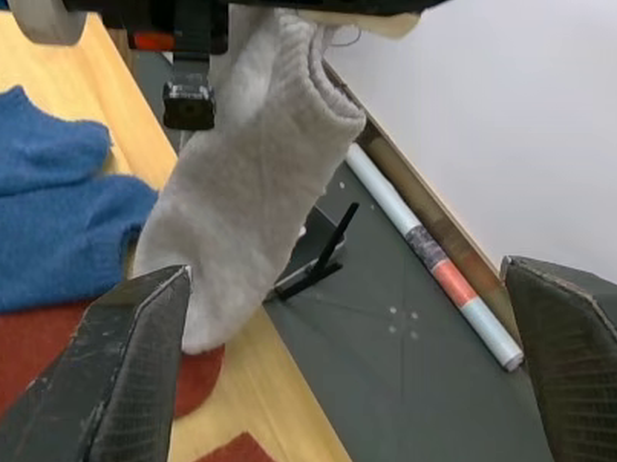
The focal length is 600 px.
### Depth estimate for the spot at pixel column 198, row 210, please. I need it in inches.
Close to 10 in.

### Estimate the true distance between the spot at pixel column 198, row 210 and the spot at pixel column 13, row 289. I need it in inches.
4 in or so.

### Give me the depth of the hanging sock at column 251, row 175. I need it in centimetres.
Estimated at 24 cm.

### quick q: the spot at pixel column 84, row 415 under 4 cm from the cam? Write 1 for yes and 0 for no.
0

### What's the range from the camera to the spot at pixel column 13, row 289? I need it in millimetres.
The spot at pixel column 13, row 289 sits about 296 mm away.

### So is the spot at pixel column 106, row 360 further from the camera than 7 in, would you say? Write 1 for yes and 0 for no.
0

